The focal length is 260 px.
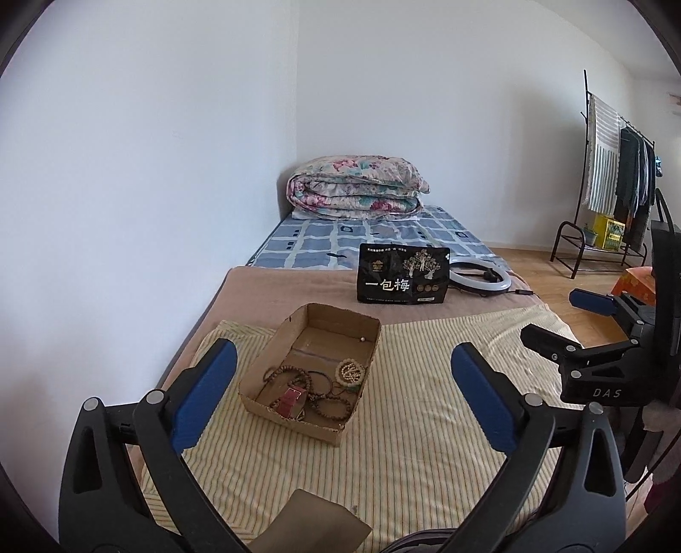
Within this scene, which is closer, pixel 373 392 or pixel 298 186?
pixel 373 392

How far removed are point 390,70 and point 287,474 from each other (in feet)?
6.548

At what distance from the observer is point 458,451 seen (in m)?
0.295

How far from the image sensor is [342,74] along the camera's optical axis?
1.403 metres

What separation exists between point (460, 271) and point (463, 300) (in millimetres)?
196

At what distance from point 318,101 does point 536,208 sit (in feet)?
6.336

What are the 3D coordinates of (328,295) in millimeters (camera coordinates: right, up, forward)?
(-34, -73, 691)

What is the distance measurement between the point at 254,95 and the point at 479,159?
158.9 centimetres

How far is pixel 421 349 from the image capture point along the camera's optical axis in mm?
508

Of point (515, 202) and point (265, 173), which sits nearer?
point (265, 173)

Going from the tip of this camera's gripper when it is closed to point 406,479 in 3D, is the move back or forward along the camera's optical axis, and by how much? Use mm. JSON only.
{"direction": "forward", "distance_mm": 136}

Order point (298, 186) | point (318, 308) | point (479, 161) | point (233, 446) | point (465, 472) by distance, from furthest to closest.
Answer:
point (479, 161), point (298, 186), point (318, 308), point (233, 446), point (465, 472)

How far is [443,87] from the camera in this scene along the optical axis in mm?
1407

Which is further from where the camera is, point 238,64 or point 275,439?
point 238,64

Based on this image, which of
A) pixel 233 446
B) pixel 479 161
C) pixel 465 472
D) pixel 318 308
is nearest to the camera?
pixel 465 472

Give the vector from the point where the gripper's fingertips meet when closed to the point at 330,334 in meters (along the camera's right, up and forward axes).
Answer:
(-0.024, -0.105, 0.410)

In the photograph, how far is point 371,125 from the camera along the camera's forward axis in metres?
1.571

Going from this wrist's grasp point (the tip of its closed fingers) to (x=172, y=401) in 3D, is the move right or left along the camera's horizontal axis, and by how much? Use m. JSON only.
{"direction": "left", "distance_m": 0.058}

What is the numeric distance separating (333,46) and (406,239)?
1421 mm

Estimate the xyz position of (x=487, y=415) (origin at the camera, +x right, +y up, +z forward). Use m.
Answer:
(0.055, -0.056, 0.077)

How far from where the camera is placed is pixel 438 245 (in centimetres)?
107.2

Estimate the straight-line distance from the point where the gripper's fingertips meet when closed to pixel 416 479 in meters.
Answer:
0.308

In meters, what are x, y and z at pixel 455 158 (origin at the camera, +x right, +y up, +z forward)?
(0.815, 0.788, 1.642)

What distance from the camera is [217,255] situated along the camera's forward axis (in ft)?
2.240

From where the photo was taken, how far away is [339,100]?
4.889ft

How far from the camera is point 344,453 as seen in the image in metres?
0.310

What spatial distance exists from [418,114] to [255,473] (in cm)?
193.8
